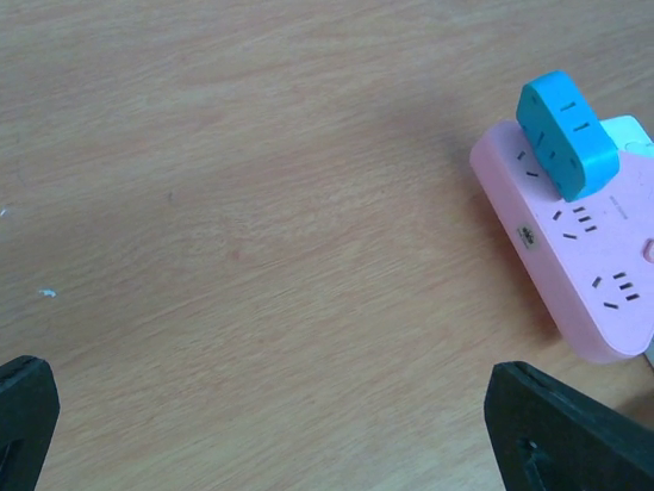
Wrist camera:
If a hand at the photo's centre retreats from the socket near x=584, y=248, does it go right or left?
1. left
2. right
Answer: 1. left
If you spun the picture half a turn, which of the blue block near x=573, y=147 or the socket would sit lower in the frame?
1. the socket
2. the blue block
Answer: 2. the blue block
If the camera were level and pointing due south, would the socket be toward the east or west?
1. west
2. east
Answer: 1. west
